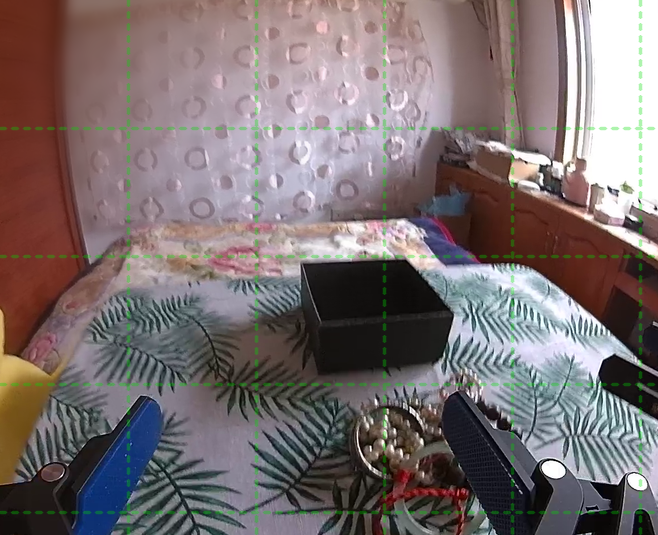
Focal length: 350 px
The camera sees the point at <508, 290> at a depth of 0.5 m.
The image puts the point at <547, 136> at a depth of 1.7 m.
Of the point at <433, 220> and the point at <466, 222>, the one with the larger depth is the point at <466, 222>.
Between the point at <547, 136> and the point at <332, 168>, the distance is 1.4 m.
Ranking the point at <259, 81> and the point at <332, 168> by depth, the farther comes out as the point at <332, 168>.
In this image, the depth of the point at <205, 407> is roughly 0.3 m.
